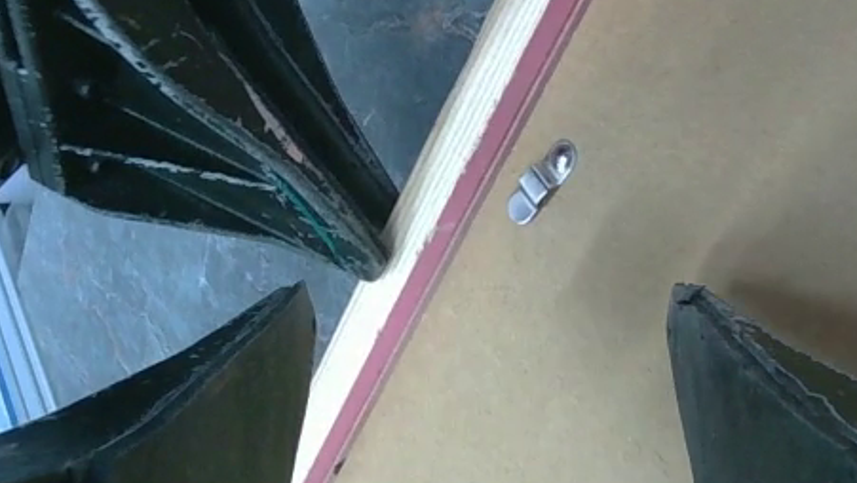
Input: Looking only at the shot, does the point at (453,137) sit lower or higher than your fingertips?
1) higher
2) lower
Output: 1
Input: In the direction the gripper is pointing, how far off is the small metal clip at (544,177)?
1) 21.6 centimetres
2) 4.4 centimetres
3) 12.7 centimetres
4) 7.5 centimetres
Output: 2
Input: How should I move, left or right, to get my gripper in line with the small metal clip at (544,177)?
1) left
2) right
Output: 2
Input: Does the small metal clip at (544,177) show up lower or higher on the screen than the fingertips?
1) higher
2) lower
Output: 1
